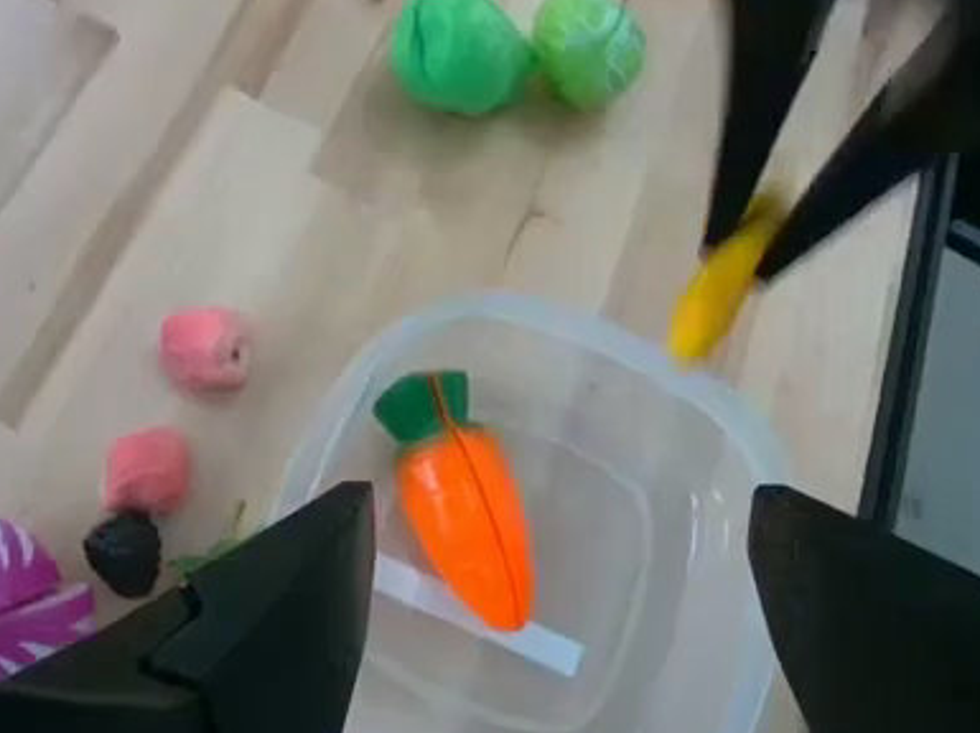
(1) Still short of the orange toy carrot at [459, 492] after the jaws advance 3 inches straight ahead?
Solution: yep
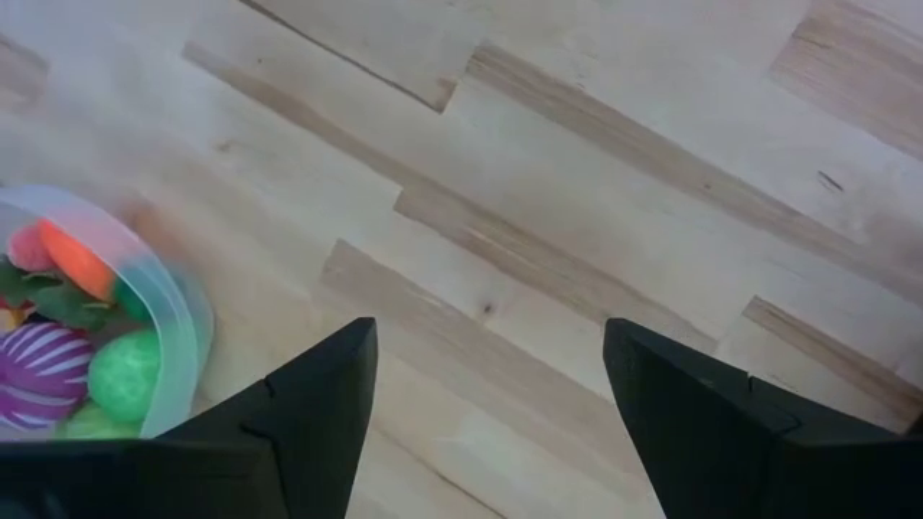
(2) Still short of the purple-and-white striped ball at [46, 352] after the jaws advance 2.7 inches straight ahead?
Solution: yep
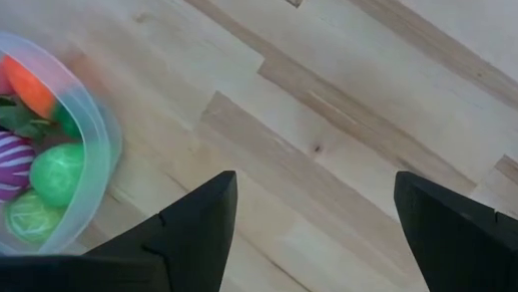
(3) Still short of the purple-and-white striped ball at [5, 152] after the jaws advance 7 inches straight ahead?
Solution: nope
